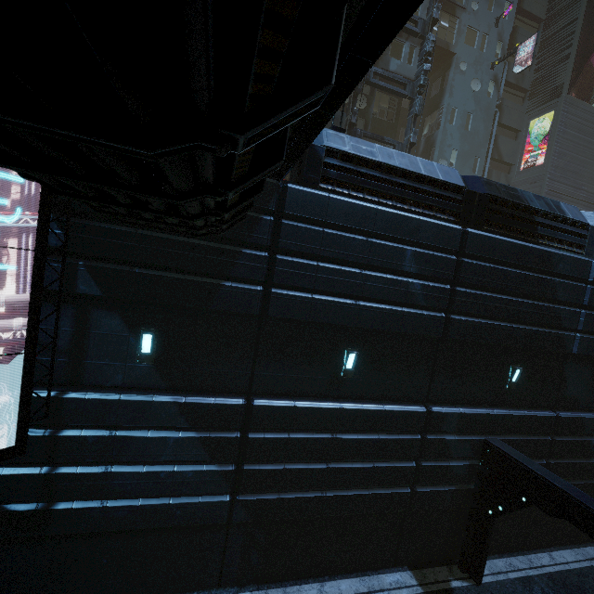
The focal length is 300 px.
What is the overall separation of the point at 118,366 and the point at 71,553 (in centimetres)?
505

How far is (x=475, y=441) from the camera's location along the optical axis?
10500 millimetres

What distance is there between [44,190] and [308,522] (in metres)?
11.3

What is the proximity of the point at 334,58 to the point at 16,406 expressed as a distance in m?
9.22

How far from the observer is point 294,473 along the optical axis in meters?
8.80

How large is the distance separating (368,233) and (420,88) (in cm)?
1745

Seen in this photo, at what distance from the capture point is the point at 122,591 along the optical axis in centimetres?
808

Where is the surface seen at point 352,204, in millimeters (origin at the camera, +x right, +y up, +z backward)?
(1556, 2602, -8367)

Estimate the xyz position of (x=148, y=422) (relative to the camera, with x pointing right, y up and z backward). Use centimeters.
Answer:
(-380, -321, -757)

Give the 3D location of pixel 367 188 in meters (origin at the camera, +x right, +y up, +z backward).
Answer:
(2.18, 3.36, -9.22)

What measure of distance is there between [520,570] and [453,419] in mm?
6919

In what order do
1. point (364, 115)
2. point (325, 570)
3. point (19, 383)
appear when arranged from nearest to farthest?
1. point (19, 383)
2. point (325, 570)
3. point (364, 115)

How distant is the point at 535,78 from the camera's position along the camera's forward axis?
26141 millimetres

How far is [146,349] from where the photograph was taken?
7480mm

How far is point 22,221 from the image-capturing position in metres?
6.46

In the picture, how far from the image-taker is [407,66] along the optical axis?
2167cm

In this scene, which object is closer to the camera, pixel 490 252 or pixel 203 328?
pixel 203 328

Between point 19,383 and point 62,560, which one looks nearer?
point 19,383

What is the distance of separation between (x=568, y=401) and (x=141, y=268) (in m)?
16.0

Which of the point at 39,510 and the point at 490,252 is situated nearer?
the point at 39,510

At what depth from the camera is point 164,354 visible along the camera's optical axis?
303 inches

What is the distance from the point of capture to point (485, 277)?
9.84 metres

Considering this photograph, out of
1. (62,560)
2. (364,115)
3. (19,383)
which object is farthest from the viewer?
(364,115)
